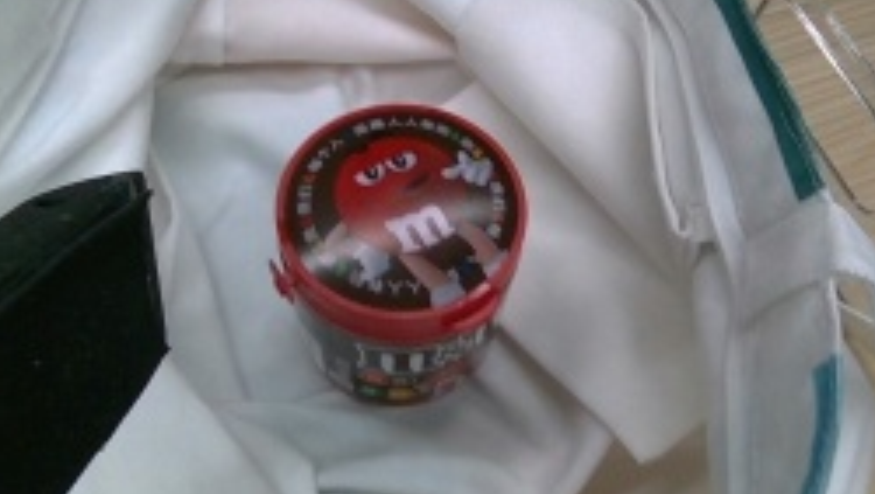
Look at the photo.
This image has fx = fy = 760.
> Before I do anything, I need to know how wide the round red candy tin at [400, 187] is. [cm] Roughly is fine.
To grasp the round red candy tin at [400, 187], the gripper must open about 6cm.
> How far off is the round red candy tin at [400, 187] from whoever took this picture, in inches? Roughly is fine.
The round red candy tin at [400, 187] appears at a camera distance of 8in.
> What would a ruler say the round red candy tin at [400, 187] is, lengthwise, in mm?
The maximum extent of the round red candy tin at [400, 187] is roughly 86mm.
